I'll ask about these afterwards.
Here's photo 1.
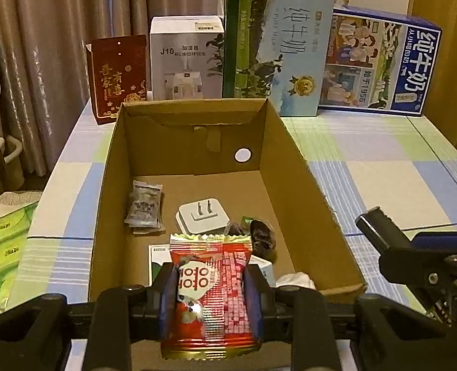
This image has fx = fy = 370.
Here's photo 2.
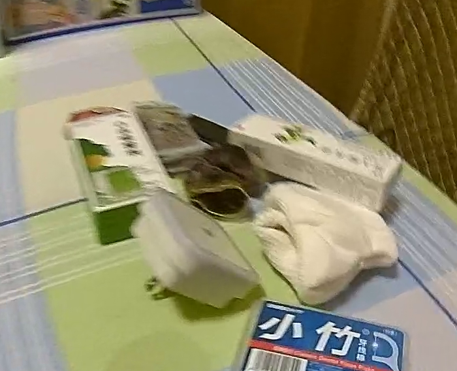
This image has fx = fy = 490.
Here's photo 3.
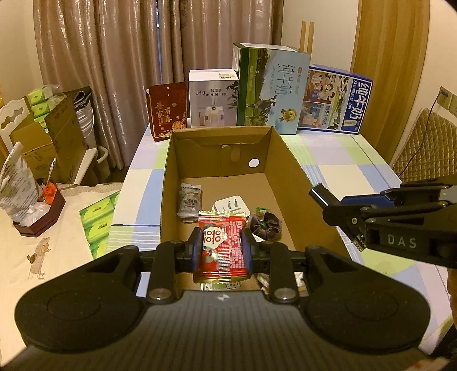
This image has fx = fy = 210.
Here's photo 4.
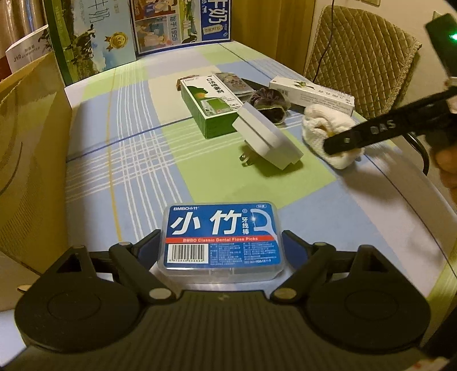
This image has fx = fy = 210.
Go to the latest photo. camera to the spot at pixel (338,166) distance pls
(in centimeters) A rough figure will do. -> 21 centimetres
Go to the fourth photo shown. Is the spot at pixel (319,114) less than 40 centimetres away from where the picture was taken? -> yes
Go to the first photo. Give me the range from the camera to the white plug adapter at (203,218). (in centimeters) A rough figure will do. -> 46 centimetres
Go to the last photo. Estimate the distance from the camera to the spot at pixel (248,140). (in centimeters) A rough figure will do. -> 19 centimetres
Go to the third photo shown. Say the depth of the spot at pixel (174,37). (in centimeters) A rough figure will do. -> 113 centimetres
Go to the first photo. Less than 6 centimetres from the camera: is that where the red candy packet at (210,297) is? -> no
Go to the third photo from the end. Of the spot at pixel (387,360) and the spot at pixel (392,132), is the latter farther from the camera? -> yes
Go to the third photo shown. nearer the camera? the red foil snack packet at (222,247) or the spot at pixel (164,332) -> the spot at pixel (164,332)
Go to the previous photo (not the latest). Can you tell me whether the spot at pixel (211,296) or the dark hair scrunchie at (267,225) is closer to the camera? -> the spot at pixel (211,296)
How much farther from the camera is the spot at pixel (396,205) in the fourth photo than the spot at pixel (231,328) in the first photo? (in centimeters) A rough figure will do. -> 5 centimetres
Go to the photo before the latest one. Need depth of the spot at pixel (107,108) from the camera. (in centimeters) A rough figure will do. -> 136 centimetres
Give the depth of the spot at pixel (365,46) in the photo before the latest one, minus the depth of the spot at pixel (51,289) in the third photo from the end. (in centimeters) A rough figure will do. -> 26 centimetres
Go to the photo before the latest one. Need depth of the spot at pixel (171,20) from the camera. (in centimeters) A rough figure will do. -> 105 centimetres
